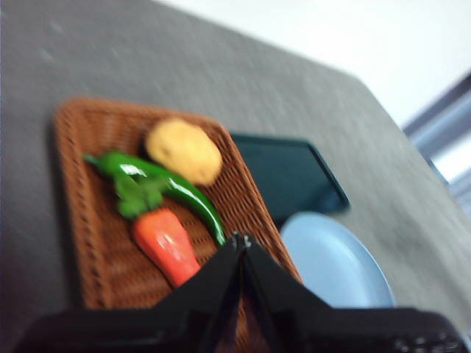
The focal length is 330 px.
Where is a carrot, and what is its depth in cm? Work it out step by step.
Pixel: (165, 245)
Opposite edges: (150, 258), (186, 232)
Apparent span = √((186 − 150)² + (258 − 232)²) = 44 px
Physical span ≈ 3.8 cm
Depth = focal length × physical span / apparent span = 330 × 3.8 / 44 = 28.5 cm
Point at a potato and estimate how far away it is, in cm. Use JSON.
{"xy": [184, 151], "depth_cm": 34.6}
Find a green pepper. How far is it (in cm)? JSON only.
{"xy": [180, 190], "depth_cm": 34.9}
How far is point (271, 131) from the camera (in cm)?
60.7
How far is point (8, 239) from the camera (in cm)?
27.2
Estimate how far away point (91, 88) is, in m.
0.427
